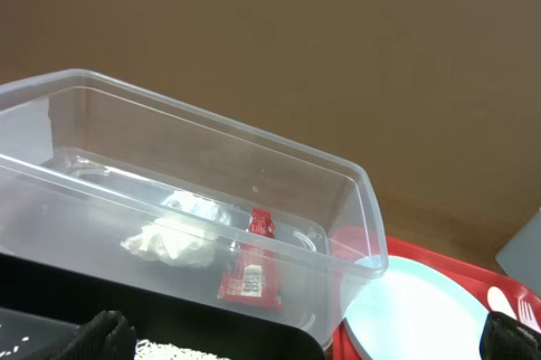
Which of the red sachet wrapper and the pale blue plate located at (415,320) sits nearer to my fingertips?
the red sachet wrapper
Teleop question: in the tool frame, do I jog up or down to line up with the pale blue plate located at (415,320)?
down
